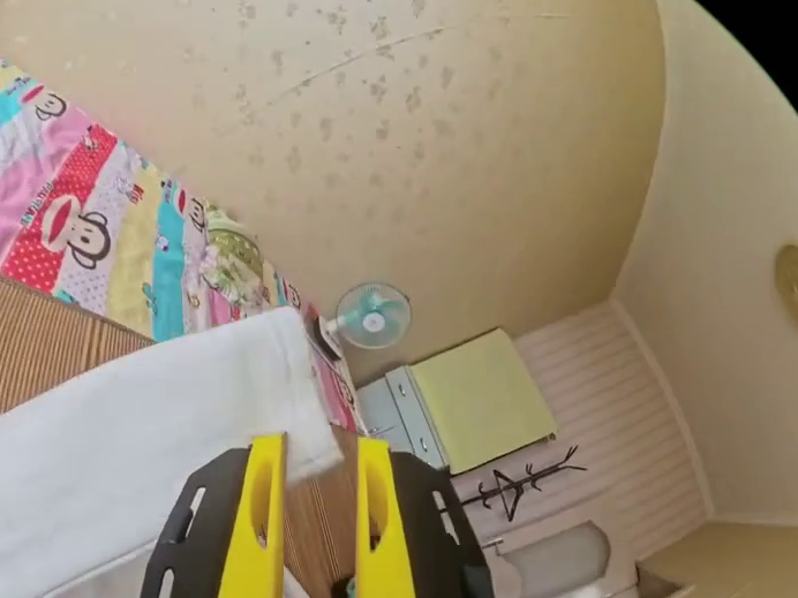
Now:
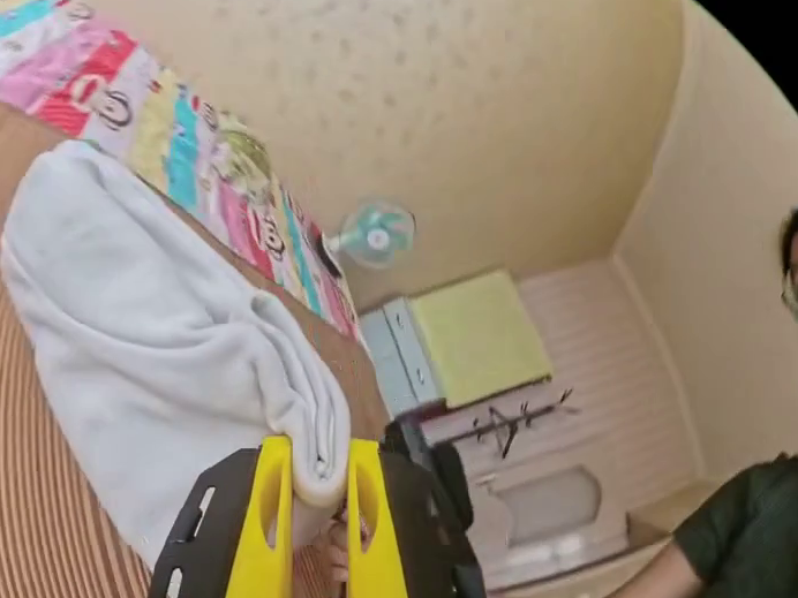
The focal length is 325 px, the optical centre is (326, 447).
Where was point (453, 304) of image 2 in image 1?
[453, 369]
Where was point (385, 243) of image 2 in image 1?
[381, 327]
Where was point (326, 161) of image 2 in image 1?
[318, 246]
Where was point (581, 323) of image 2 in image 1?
[583, 375]
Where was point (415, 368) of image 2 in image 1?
[418, 436]
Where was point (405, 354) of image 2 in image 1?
[407, 422]
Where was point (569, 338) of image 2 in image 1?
[570, 392]
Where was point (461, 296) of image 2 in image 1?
[461, 361]
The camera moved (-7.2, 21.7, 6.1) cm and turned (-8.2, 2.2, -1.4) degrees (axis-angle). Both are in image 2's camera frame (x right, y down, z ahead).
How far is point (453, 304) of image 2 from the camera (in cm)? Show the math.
Same point in image 1: (453, 369)
Lens distortion: too large to triangulate
Depth ≈ 268.5 cm
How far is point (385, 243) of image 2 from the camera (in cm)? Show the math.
Same point in image 1: (381, 327)
Lens distortion: too large to triangulate
Depth ≈ 159.5 cm
